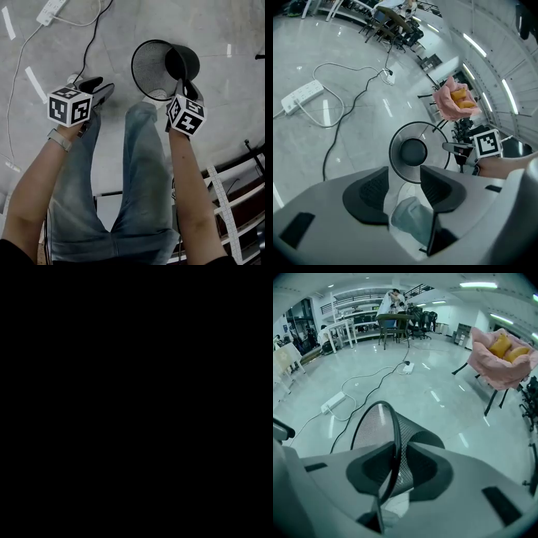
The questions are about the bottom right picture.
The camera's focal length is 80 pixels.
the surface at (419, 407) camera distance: 52.9 cm.
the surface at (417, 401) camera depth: 55.7 cm.
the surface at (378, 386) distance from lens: 62.7 cm.
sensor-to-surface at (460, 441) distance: 40.4 cm.
